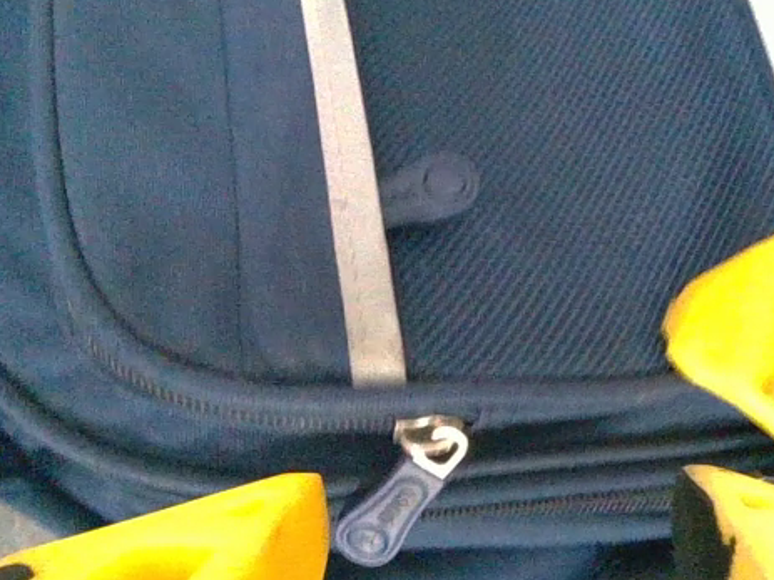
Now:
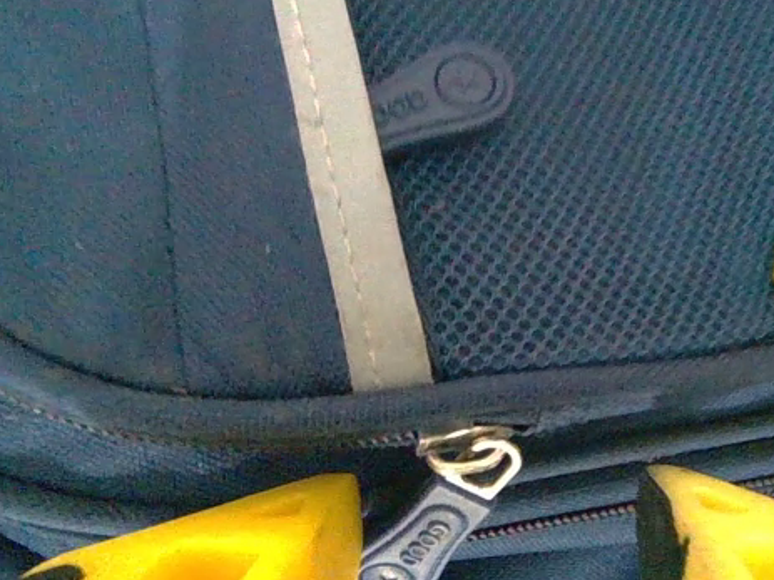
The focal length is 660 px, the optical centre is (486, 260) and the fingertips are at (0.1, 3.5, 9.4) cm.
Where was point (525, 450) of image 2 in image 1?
[473, 438]
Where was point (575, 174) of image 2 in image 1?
[519, 251]
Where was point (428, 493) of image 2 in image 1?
[400, 468]
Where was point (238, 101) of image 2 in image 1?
[292, 189]
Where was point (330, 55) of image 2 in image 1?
[354, 160]
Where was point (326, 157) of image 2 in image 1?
[347, 228]
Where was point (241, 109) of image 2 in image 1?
[293, 195]
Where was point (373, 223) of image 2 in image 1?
[375, 273]
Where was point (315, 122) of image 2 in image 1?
[341, 205]
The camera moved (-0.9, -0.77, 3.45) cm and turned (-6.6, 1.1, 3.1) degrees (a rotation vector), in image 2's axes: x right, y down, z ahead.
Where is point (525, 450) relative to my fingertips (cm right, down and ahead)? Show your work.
In image 1: (473, 438)
Lens distortion: small
With the camera's turn undone = (473, 438) rotated by (6.6, -1.1, -3.1) degrees = (468, 359)
Parallax in y = 359 - 450 = -91 px
Pixels from centre = 359 - 260 = 99 px
Depth = (focal length · move down - pixels from centre · move ahead) / parallax = (660 · (-0.77) - 99 · 3.45) / (-91) = (-508.2 - 341.55) / (-91) = -849.75 / (-91) = 9.3 cm
Right of the camera = (x - centre x) · depth / focal length = (525 - 486) · 9.3 / 660 = 0.5 cm
Down from the camera = (y - centre y) · depth / focal length = (450 - 260) · 9.3 / 660 = 2.7 cm
Offset = (right, down, depth) - fingertips = (0.5, 2.7, 9.3) - (0.1, 3.5, 9.4) = (0.4, -0.8, -0.1) cm
If I closed now, would that point be between the fingertips? yes
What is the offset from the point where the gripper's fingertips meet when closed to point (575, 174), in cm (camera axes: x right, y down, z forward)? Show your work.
In image 1: (519, 251)
Lens distortion: small
With the camera's turn undone = (519, 251) rotated by (6.6, -1.1, -3.1) degrees = (504, 173)
Parallax in x = 504 - 575 = -71 px
Pixels from centre = 504 - 486 = 18 px
Depth = (focal length · move right - pixels from centre · move ahead) / parallax = (660 · (-0.9) - 18 · 3.45) / (-71) = (-594 - 62.1) / (-71) = -656.1 / (-71) = 9.2 cm
Right of the camera = (x - centre x) · depth / focal length = (575 - 486) · 9.2 / 660 = 1.2 cm
Down from the camera = (y - centre y) · depth / focal length = (174 - 260) · 9.2 / 660 = -1.2 cm
Offset = (right, down, depth) - fingertips = (1.2, -1.2, 9.2) - (0.1, 3.5, 9.4) = (1.1, -4.7, -0.2) cm
If I closed now, would that point be between the fingertips? no
